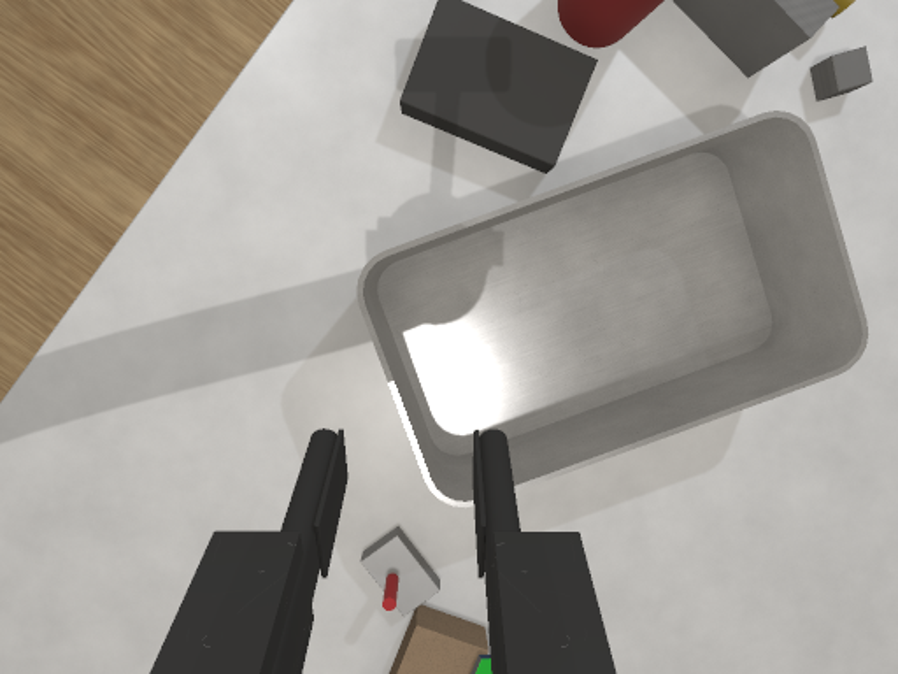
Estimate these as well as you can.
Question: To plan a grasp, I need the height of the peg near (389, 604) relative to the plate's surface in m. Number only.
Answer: 0.04

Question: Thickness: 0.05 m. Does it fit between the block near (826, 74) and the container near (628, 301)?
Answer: Yes.

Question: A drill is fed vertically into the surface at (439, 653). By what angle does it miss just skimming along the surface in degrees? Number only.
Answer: 90

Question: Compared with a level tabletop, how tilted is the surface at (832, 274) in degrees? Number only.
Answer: 90

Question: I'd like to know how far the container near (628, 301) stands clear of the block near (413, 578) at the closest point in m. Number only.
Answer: 0.08

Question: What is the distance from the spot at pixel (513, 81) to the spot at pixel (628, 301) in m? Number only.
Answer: 0.21

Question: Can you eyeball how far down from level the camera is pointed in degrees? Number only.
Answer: 84

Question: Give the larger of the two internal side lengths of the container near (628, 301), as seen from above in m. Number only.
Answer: 0.32

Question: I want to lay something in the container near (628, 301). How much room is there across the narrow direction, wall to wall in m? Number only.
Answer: 0.18

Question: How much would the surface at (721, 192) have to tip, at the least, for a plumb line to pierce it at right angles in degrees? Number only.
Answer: 0

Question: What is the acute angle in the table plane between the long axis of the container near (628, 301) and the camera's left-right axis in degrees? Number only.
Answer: 20

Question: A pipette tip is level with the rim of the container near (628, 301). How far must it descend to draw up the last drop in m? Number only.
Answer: 0.11

